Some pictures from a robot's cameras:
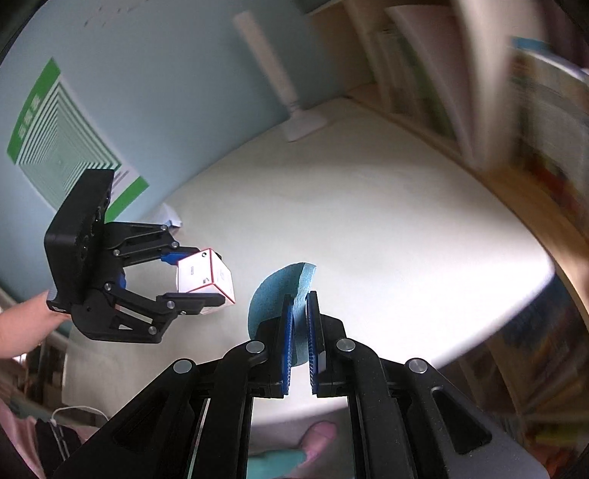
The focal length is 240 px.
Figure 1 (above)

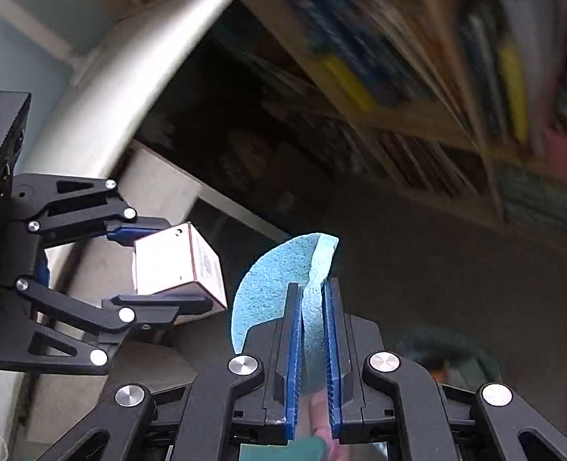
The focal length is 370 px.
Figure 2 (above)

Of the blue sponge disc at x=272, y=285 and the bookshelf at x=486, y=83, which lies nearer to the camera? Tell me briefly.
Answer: The blue sponge disc is closest.
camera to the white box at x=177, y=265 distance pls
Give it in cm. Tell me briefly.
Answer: Close to 19.4 centimetres.
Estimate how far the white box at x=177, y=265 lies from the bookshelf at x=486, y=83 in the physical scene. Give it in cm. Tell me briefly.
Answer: They're about 41.4 centimetres apart.
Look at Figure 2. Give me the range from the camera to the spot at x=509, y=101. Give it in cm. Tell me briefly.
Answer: 37.1 centimetres, roughly.
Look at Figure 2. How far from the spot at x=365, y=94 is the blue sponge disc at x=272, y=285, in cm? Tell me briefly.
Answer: roughly 57.0 centimetres
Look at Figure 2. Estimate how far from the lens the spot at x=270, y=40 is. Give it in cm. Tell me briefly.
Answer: Somewhere near 67.7 centimetres.
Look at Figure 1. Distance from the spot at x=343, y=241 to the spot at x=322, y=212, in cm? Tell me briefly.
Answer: Looks like 6.6 centimetres.
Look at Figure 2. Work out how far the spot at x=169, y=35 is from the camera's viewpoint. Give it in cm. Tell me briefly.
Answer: Around 42.8 centimetres.
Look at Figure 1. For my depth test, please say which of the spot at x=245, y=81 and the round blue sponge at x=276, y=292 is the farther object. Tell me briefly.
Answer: It's the spot at x=245, y=81.
